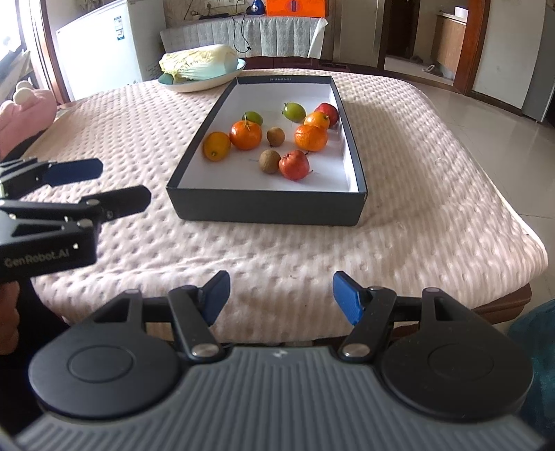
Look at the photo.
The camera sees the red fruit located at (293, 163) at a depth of 9.9in.
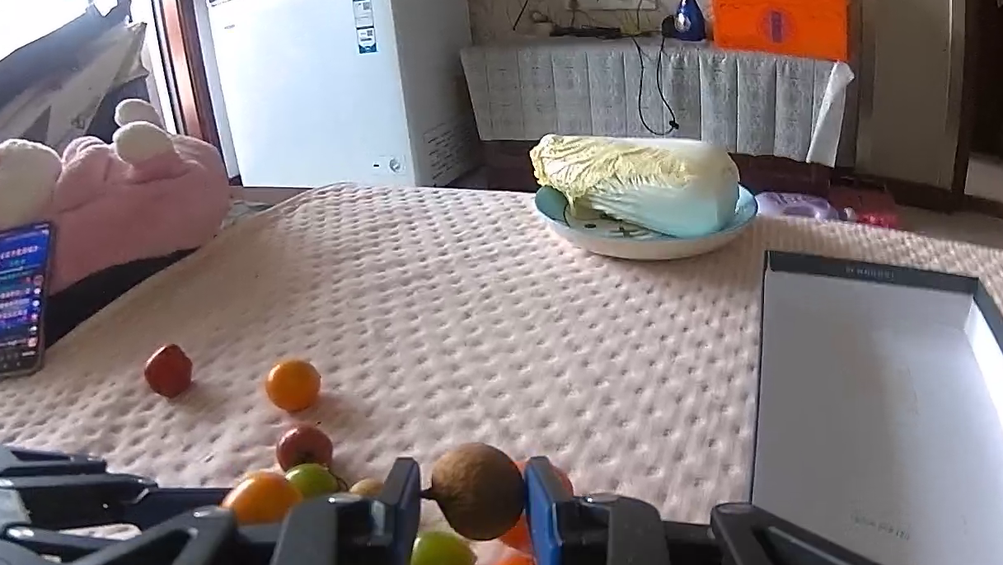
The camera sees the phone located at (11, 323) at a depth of 17.5in.
